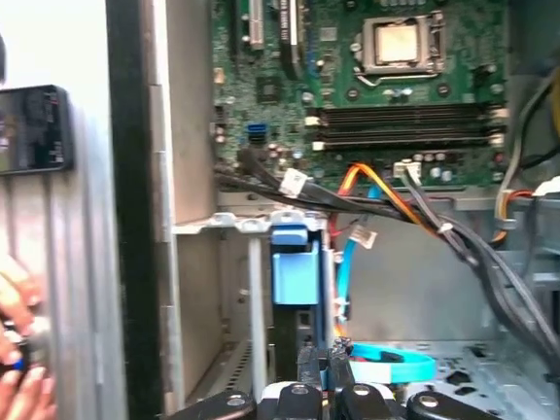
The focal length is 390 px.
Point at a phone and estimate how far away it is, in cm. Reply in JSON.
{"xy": [30, 139], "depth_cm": 35.3}
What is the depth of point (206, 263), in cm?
31.5
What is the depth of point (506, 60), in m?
0.319
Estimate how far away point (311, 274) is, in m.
0.194
